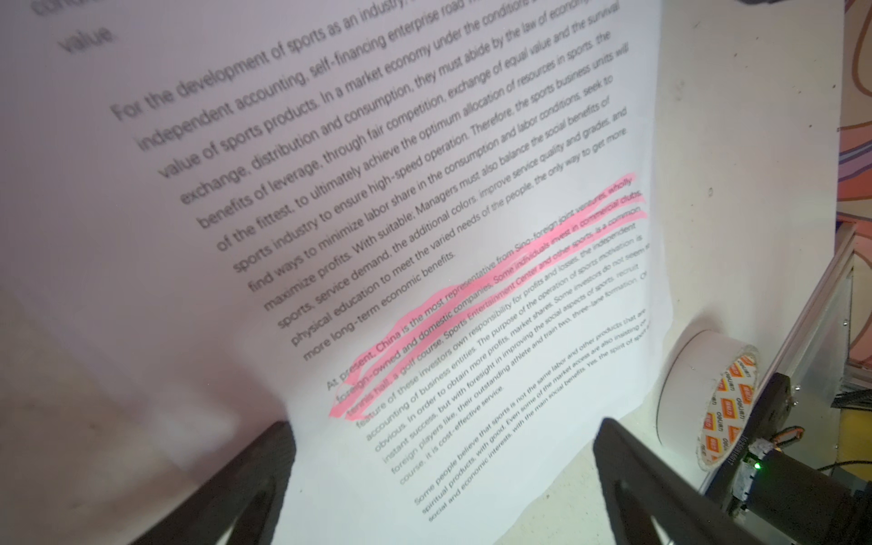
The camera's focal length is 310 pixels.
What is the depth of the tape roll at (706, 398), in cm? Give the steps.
Actual span ≈ 8.2 cm
Opposite edges: (684, 455), (731, 338)
Apparent span = √((731 − 684)² + (455 − 338)²) = 126 px
Depth = focal length × actual span ÷ apparent span = 310 × 8.2 ÷ 126 = 20.2 cm
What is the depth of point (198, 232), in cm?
7.6
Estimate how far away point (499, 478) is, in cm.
14.7
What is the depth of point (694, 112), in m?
0.166
